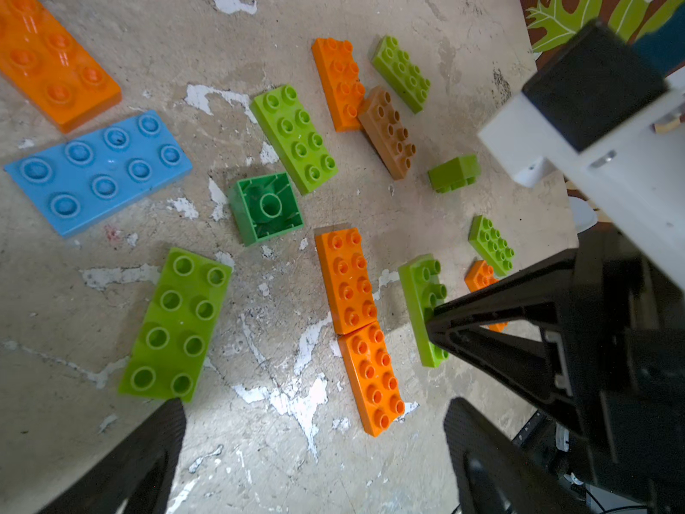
- I'd like to know the distance between the upturned dark green square at pixel [268, 207] and the tan-brown brick at pixel [387, 131]. Roughly is fine.
- 11 cm
- How far from the camera would you say the blue plate at pixel [98, 171] is? Roughly is fine.
- 12 cm
- The tan-brown brick at pixel [387, 131] — depth? Roughly is fine.
- 22 cm
- depth of the upturned dark green square at pixel [268, 207]
Roughly is fine.
- 16 cm
- I want to know how far the point at [153, 194] is from the camera. Roughly is fine.
- 14 cm
- Which of the point at [119, 231] and the point at [269, 116] is at the greater distance from the camera?
- the point at [269, 116]
- Which of these is closer to the viewer: the point at [443, 204] or the point at [381, 146]?
- the point at [381, 146]
